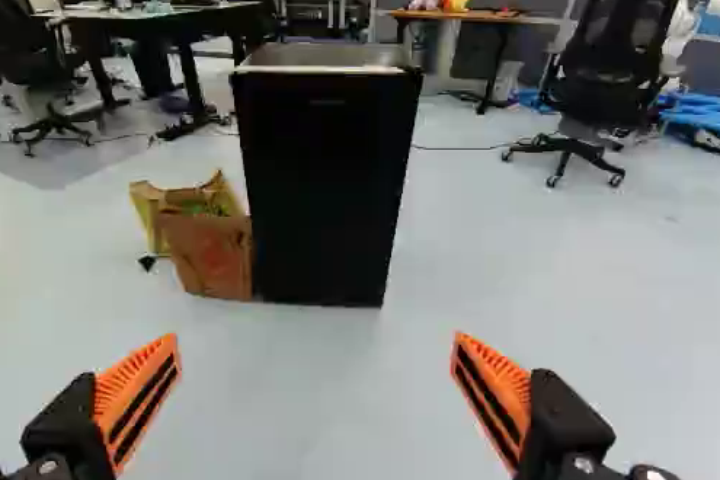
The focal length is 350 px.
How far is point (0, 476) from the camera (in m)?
0.104
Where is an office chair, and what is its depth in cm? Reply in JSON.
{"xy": [607, 64], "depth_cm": 170.0}
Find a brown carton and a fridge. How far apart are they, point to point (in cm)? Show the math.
Brown carton: pixel (208, 256), depth: about 126.7 cm
Fridge: pixel (326, 181), depth: about 96.6 cm
Difference in the image plane: about 46.4 cm
Depth difference = 126.7 - 96.6 = 30.1 cm
Distance = sqrt(difference in the image plane^2 + depth difference^2) = sqrt(46.4^2 + 30.1^2) = 55.3 cm
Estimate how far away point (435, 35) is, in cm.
326.0
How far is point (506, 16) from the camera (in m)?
2.619
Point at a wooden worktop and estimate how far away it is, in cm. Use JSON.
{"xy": [495, 18], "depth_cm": 260.4}
